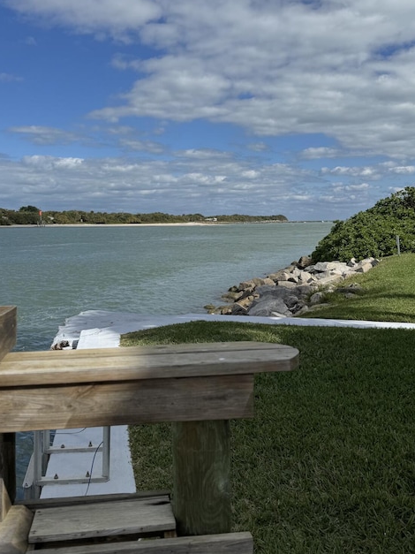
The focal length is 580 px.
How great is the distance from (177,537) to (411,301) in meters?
10.7

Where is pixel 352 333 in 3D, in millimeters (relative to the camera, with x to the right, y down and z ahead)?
(2068, 804, 8370)

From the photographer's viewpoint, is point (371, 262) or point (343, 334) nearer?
point (343, 334)

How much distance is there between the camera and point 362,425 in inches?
189

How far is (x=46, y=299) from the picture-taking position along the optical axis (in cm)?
1901

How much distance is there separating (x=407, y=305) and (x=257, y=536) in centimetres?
883

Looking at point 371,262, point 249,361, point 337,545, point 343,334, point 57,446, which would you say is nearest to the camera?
point 249,361

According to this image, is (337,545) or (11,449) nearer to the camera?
(11,449)

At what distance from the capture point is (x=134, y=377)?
1741mm

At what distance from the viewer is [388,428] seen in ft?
15.5

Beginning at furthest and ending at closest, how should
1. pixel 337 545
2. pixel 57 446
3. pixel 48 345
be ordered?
1. pixel 48 345
2. pixel 57 446
3. pixel 337 545

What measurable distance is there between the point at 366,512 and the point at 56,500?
2.17 m

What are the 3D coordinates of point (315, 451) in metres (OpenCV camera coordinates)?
(0.80, 1.29, 4.36)

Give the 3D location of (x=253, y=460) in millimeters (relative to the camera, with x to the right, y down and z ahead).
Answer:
(335, 1332, 4283)

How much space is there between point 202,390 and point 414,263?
1664 cm

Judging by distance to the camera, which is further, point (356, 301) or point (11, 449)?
point (356, 301)

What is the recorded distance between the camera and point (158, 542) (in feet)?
5.96

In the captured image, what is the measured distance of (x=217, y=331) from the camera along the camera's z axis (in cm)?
868

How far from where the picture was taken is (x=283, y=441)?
14.9 feet

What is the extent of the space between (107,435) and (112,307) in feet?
47.5

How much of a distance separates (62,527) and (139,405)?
49 centimetres

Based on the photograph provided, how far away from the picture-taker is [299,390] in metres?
5.69

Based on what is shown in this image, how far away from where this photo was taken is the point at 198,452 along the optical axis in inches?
74.4
